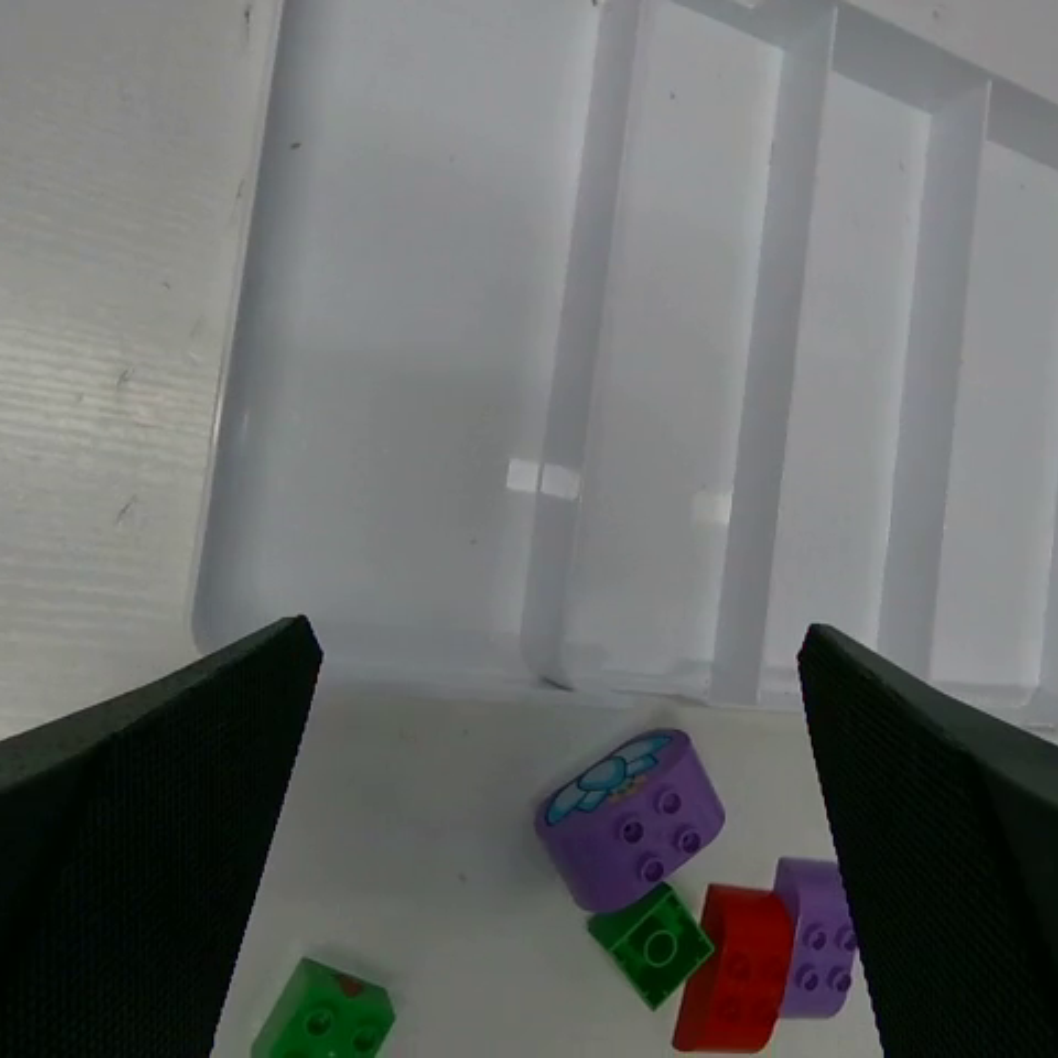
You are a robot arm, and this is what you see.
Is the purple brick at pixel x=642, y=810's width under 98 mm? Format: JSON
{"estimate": true}
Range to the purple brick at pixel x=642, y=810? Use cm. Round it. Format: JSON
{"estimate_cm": 28}
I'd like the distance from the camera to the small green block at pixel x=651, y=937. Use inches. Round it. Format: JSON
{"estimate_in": 12}
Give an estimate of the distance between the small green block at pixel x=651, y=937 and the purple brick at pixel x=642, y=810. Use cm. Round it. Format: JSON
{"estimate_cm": 6}
